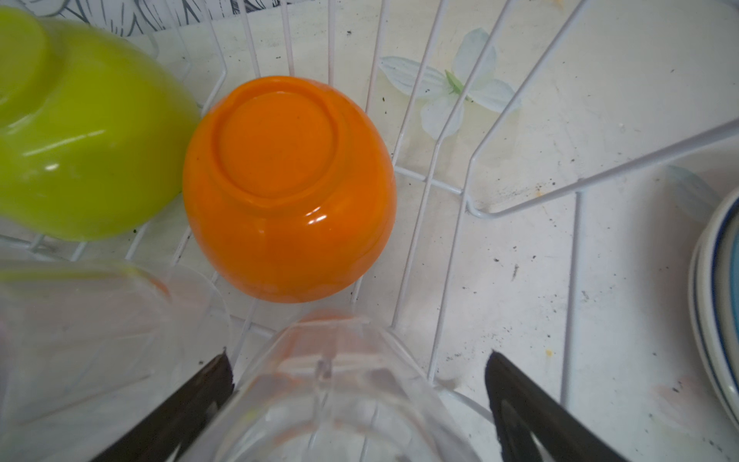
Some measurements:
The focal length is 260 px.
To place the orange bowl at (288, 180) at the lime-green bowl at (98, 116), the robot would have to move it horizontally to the left in the image.
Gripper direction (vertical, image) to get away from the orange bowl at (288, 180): down.
